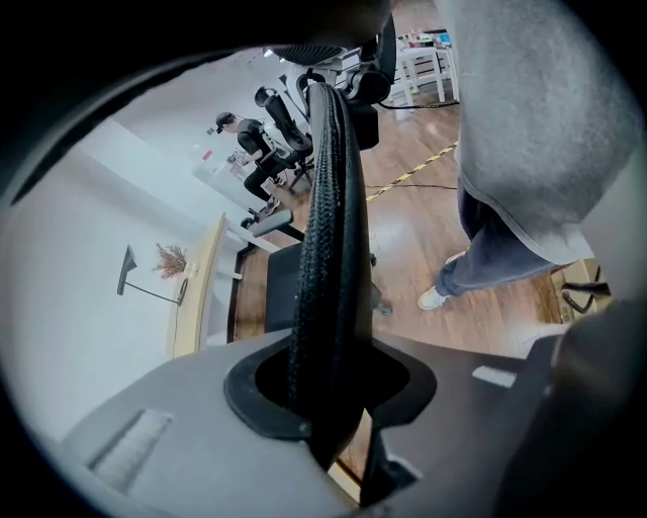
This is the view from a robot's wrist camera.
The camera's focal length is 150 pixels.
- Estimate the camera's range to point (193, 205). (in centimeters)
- It's about 129.1 centimeters away.
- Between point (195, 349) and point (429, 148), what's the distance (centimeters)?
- Roughly 217.9 centimeters.
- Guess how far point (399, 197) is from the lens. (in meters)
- Around 1.070 meters.
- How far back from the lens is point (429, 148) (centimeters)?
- Depth: 107.4 centimeters.
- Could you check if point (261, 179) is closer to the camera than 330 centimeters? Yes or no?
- Yes.
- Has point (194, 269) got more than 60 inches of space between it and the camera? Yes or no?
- No.
